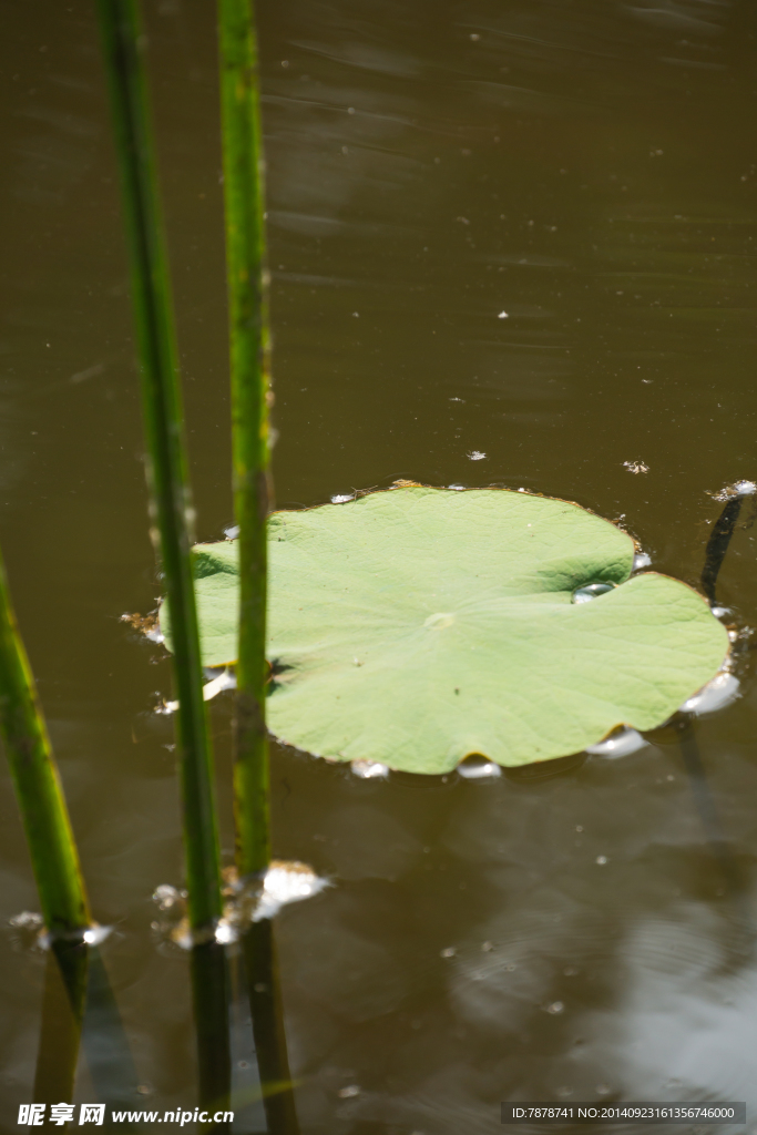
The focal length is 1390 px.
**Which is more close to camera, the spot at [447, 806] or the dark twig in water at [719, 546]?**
spot at [447, 806]

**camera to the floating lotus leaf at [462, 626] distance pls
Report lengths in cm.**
50.1

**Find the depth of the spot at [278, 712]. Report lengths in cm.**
47.1

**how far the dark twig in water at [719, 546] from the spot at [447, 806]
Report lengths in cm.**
17.6

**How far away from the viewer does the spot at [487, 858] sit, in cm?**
43.7

